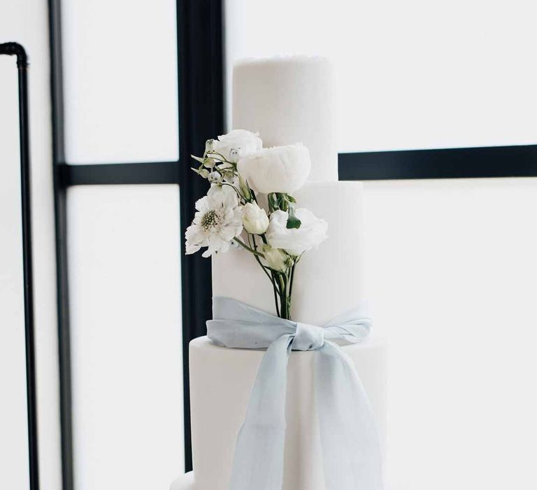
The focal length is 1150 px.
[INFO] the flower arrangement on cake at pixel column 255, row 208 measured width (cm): 13.6
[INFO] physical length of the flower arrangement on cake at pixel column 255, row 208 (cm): 19.3
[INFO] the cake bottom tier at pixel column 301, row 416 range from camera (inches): 45.9
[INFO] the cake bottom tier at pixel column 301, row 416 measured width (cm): 20.3
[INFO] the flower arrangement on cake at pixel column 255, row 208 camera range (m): 1.124
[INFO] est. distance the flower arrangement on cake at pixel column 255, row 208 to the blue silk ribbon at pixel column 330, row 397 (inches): 8.0
